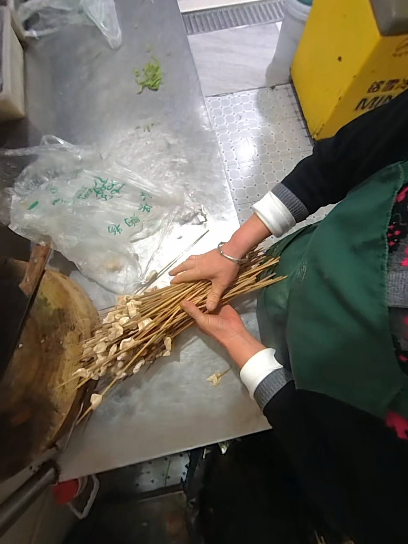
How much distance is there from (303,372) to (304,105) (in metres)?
1.682

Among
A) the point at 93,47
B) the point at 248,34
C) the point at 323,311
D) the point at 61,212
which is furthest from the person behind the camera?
the point at 248,34

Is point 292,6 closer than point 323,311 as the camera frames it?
No

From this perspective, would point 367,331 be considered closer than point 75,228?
Yes

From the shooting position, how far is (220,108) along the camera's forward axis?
5.085ft

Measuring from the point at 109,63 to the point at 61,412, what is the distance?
993 mm

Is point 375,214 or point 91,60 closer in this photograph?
point 375,214

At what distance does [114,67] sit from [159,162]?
0.404 metres

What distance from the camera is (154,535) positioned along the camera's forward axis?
1.021 meters

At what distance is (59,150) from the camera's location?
56.2 centimetres

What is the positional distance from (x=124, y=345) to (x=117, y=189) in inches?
13.34

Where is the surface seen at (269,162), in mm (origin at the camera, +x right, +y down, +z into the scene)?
(424, -715, 1462)

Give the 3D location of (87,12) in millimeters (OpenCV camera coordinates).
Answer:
(-371, -830, 672)

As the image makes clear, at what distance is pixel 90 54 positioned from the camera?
2.360 ft

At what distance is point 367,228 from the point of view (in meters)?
0.242

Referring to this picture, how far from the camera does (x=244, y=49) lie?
159.8 centimetres

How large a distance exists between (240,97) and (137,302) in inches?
67.80

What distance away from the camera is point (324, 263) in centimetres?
27.9

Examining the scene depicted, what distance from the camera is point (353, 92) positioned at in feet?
3.623

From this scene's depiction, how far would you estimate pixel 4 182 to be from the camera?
1.834 feet

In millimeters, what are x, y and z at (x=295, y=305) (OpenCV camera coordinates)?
(118, 40, 314)

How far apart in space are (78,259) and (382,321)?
54.4cm

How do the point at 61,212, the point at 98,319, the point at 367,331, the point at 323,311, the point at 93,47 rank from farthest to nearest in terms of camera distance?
the point at 93,47 → the point at 98,319 → the point at 61,212 → the point at 323,311 → the point at 367,331
